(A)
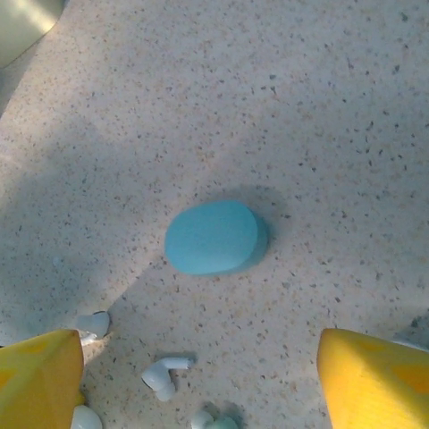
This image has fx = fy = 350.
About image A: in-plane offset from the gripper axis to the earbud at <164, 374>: left by 1.9 cm, then down by 10.4 cm
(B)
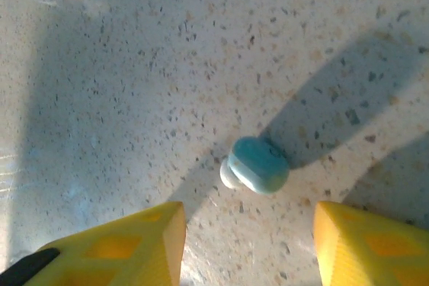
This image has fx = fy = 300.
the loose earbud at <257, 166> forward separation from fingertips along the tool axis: 0.8 cm
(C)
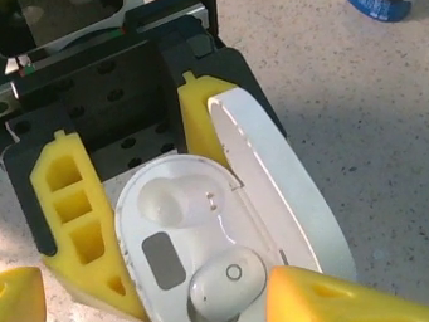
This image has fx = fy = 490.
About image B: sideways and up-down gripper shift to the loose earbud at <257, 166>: right by 0.2 cm, then up by 1.4 cm
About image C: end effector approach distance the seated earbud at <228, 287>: 2.7 cm
